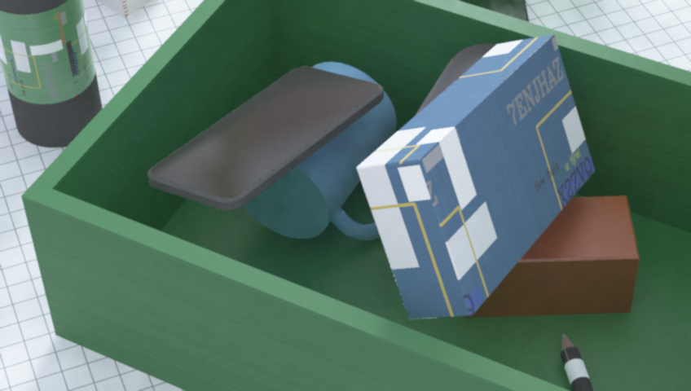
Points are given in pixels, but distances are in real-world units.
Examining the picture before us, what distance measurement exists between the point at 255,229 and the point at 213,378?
5.42 inches

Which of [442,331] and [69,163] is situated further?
[442,331]

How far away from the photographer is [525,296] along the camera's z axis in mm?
908

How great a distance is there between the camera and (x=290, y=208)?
93.2 centimetres

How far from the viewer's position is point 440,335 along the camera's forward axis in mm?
913

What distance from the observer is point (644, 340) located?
35.71 inches

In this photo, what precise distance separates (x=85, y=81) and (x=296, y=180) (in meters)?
0.189

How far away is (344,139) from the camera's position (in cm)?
92.8

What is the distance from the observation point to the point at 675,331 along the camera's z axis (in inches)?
35.88

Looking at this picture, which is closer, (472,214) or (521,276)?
(472,214)

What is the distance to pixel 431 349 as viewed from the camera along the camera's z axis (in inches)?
29.81

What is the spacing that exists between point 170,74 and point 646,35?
1.228ft

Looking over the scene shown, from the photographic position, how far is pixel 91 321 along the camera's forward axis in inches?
35.11

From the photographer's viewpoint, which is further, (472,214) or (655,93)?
(655,93)

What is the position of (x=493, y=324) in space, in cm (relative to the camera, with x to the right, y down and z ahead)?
(8.9, 7.7, 91.8)

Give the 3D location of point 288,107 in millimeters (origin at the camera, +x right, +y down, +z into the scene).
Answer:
(-34, -52, 912)

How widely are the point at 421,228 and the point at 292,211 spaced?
7.16 inches
